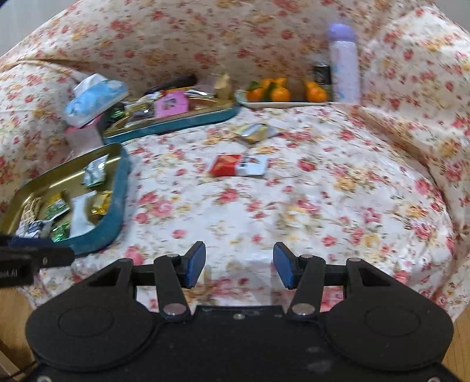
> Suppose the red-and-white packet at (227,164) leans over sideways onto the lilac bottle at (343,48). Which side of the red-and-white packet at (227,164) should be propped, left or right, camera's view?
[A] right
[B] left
[A]
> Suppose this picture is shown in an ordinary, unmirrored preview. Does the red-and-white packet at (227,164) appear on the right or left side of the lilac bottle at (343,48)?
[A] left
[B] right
[A]
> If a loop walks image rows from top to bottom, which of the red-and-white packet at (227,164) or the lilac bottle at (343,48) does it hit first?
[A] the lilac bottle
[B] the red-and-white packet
[A]
